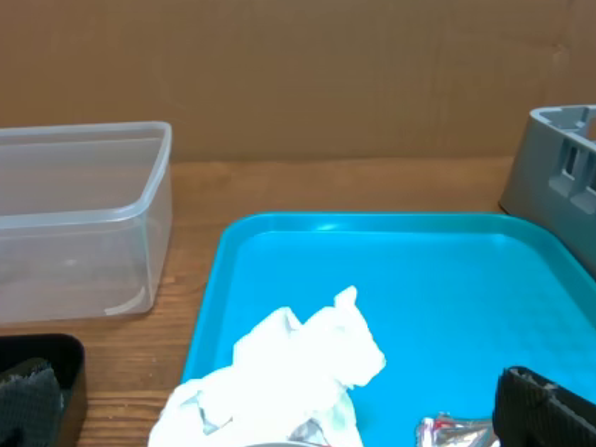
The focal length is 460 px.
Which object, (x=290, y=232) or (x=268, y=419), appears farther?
(x=290, y=232)

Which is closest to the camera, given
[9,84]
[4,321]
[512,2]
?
[4,321]

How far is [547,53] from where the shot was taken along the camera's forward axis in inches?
22.49

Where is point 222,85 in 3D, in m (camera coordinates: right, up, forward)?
(-0.097, 0.175, 0.581)

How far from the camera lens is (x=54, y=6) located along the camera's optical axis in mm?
535

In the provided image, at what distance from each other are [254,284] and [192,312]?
0.06m

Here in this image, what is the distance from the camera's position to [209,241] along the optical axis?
0.45 metres

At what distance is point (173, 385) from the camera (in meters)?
0.30

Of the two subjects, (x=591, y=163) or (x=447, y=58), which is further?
(x=447, y=58)

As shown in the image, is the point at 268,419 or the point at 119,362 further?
the point at 119,362

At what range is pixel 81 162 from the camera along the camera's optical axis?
0.45 meters

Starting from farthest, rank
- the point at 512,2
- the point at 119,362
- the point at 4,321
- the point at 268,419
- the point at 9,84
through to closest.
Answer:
1. the point at 9,84
2. the point at 512,2
3. the point at 4,321
4. the point at 119,362
5. the point at 268,419

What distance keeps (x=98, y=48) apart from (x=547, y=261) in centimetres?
55.0

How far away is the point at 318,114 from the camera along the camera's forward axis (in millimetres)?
602

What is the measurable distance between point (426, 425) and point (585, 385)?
0.12 metres

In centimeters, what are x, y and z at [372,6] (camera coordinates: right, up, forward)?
(8.6, 25.3, 53.8)

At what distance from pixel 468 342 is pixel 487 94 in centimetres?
38.1

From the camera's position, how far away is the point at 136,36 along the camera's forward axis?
0.55 metres

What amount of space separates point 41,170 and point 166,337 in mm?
235

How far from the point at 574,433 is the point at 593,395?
274mm

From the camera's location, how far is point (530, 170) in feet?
1.52

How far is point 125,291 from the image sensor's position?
34.3 cm

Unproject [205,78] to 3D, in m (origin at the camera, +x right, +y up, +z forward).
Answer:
(-0.118, 0.183, 0.577)
